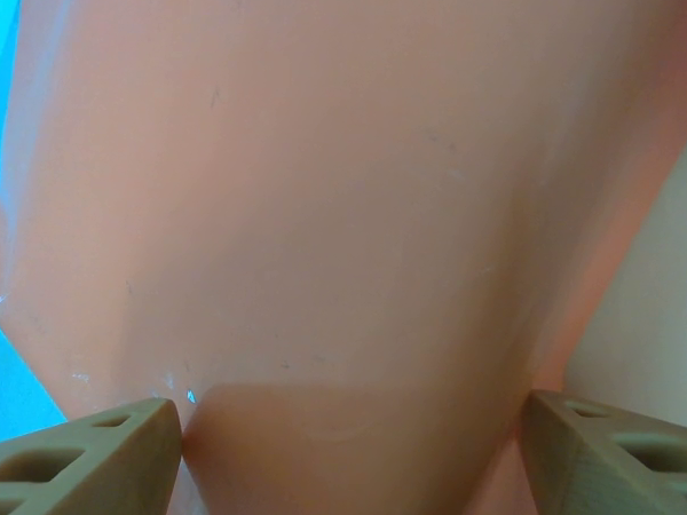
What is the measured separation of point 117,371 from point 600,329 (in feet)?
0.406

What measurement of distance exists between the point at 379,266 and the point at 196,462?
0.189 ft

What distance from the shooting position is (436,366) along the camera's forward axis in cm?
8.2

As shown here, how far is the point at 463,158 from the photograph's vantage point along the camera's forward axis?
0.082m

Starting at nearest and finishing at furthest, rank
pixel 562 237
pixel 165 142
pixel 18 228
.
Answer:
pixel 562 237 < pixel 165 142 < pixel 18 228

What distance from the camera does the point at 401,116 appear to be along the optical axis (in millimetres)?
87

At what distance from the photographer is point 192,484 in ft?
0.313

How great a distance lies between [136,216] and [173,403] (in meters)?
0.050

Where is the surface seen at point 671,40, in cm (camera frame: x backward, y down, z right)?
(-8.2, -4.0, 6.1)

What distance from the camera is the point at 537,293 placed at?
0.282 ft

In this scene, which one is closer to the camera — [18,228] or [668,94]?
[668,94]

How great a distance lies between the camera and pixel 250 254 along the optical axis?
0.096m

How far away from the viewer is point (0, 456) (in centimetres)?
6.9

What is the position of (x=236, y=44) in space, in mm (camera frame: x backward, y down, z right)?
(-105, -51, -26)

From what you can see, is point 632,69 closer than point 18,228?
Yes

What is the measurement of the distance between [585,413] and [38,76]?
183 millimetres

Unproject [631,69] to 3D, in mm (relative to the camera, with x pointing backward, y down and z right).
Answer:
(-81, -35, 53)

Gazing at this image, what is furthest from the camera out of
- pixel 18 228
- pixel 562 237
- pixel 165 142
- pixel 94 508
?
pixel 18 228

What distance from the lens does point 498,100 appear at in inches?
3.18

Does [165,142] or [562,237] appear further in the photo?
[165,142]

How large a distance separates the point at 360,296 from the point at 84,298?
8.5cm

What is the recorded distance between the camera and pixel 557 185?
0.269 feet

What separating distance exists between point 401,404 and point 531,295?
0.106ft
